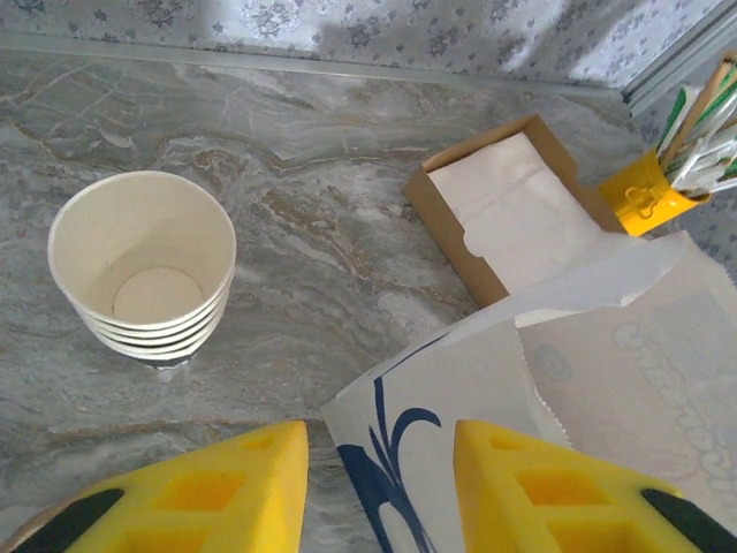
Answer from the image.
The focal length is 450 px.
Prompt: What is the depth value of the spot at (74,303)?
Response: 209 mm.

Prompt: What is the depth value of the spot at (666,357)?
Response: 229 mm.

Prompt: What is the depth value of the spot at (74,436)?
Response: 339 mm.

